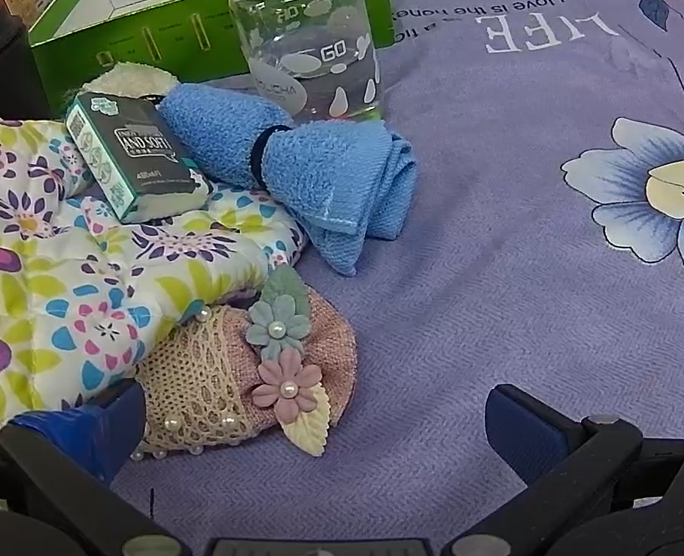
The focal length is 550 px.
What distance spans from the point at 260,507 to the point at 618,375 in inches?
5.19

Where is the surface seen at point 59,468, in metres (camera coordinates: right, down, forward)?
(-0.040, 0.028, 0.071)

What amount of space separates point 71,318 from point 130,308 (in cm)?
2.1

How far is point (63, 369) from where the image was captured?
0.128 metres

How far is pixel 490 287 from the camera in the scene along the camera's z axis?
0.703 ft

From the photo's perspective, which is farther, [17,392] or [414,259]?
[414,259]

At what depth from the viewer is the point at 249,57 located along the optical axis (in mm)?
279

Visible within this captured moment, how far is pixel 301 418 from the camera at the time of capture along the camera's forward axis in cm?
17.9

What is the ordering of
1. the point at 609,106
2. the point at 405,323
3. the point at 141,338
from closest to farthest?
the point at 141,338
the point at 405,323
the point at 609,106

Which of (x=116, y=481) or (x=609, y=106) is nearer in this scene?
(x=116, y=481)

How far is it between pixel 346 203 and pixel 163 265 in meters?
0.078

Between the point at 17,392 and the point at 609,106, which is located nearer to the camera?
the point at 17,392

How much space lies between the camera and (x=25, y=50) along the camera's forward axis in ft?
0.898

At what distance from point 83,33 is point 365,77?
0.210 m

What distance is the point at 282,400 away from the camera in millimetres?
180

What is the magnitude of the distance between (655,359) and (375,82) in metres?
0.207

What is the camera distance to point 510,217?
0.787ft

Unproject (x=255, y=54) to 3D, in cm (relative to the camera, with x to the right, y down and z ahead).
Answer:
(-4.4, -11.5, 27.2)

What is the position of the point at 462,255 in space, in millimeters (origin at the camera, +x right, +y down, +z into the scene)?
(50, -9, 229)

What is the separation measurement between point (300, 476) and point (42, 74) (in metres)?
0.351

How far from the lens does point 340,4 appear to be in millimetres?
255

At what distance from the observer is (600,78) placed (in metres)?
0.315

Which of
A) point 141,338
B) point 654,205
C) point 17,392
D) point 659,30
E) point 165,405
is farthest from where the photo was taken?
point 659,30
